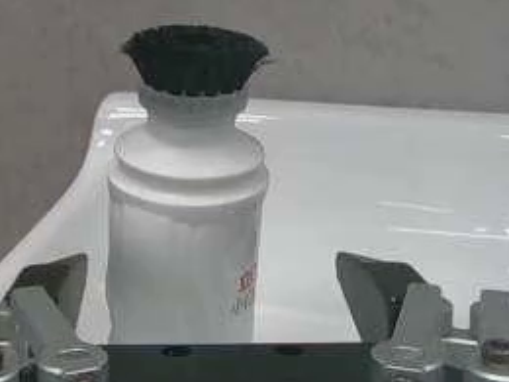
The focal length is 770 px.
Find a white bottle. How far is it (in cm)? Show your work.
Position in the image: (186, 183)
Edge pixels: (110, 214), (259, 220)
Apparent size = √((259 − 110)² + (220 − 214)²) = 149 px
Real size ≈ 3.5 cm
Distance from the camera = focal length × real size ÷ apparent size = 770 × 3.5 ÷ 149 = 18.1 cm
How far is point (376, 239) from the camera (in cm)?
34.5
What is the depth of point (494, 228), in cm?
33.8
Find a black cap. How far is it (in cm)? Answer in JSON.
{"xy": [179, 59], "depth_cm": 17.1}
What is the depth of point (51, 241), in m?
0.317
